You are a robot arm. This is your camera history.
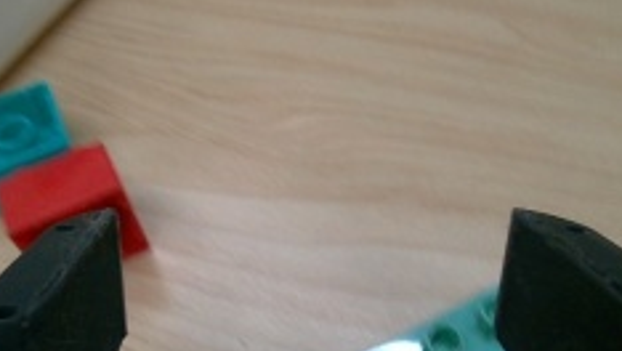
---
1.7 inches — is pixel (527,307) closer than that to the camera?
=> No
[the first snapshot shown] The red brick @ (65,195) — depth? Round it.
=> About 6 inches
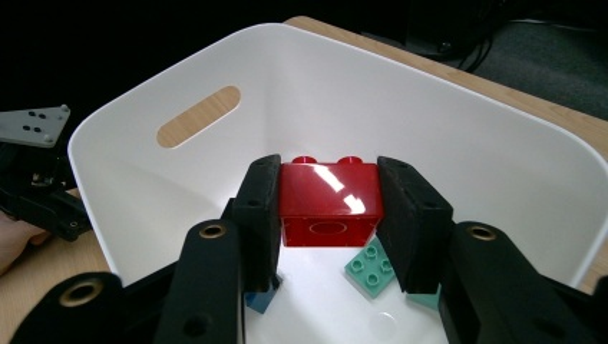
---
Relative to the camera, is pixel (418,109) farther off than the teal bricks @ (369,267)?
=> No
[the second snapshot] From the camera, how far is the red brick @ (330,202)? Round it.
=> About 4 inches
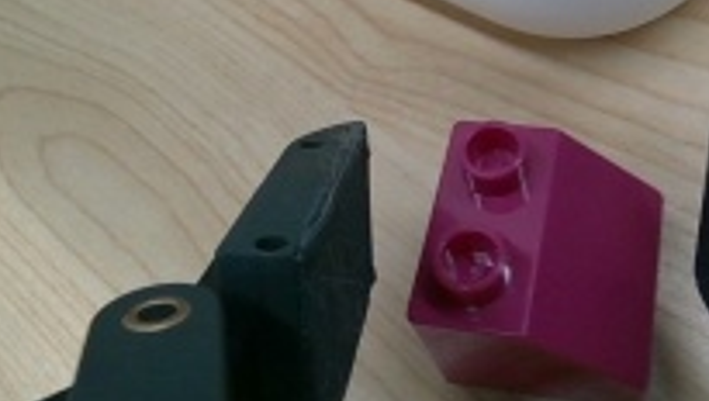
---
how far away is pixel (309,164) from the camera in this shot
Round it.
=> About 4 inches
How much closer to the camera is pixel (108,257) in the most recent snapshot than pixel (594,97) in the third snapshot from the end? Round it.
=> 2 inches
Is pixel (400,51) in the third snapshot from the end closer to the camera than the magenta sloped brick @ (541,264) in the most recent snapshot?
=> No
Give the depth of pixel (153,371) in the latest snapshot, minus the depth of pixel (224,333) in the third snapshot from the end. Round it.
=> -3 inches
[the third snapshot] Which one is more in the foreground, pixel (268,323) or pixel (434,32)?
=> Pixel (268,323)
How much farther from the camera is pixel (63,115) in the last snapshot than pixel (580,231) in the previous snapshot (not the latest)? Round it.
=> 2 inches
